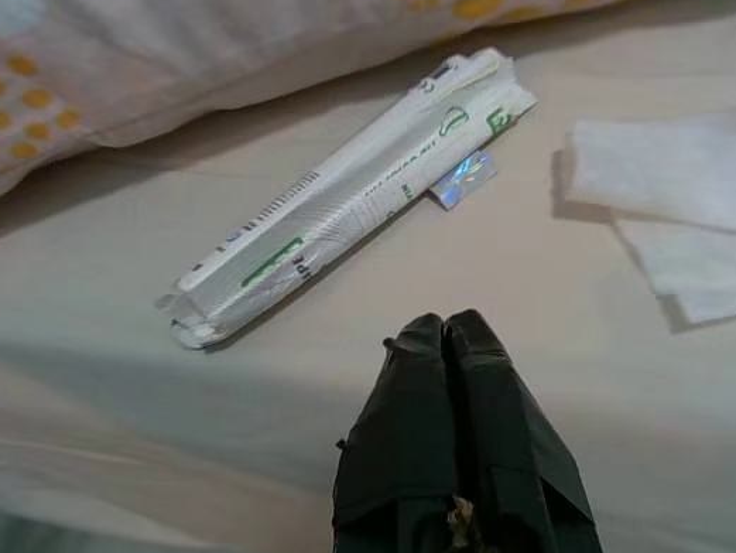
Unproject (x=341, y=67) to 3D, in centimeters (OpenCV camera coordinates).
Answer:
(-1.0, -8.1, 22.0)

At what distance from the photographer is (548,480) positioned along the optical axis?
0.067 meters

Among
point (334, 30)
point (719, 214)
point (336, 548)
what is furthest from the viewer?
point (334, 30)

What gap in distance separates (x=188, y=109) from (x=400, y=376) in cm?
17.2

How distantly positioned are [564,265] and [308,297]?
0.274 feet

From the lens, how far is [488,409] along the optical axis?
0.074 meters

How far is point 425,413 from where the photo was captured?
7.5 cm

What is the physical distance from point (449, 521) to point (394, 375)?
0.88 inches

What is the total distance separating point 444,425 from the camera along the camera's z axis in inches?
2.89

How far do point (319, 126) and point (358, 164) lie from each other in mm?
33

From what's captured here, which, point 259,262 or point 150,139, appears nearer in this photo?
point 259,262

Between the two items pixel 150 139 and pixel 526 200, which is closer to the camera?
pixel 526 200

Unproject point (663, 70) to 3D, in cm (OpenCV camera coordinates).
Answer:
(10.9, -7.6, 20.5)

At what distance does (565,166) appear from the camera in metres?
0.192

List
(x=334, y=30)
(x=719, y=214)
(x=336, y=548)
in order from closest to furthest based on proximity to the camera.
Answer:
(x=336, y=548)
(x=719, y=214)
(x=334, y=30)

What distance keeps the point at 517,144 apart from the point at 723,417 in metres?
0.108

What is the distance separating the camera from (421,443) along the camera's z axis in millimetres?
71

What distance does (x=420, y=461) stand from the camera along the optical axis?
6.9 cm

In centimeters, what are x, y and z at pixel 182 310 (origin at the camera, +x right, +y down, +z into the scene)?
(-6.1, 1.1, 19.3)

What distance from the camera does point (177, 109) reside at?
0.709ft

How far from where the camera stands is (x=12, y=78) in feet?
0.623

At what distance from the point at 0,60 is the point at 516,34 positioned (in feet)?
0.611
